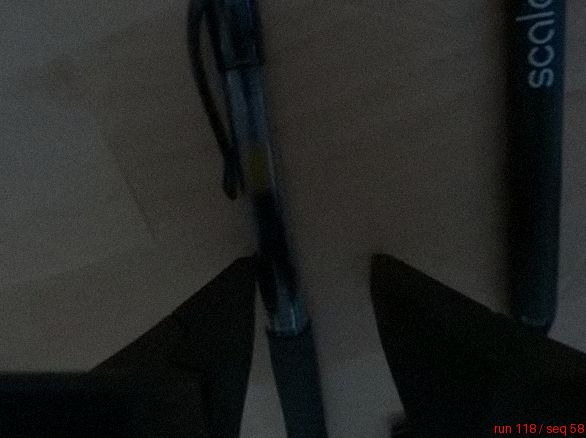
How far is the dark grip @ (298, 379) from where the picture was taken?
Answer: The dark grip @ (298, 379) sits about 9.7 cm away.
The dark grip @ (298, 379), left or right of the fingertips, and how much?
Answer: Best guess: 0.4 cm to the left.
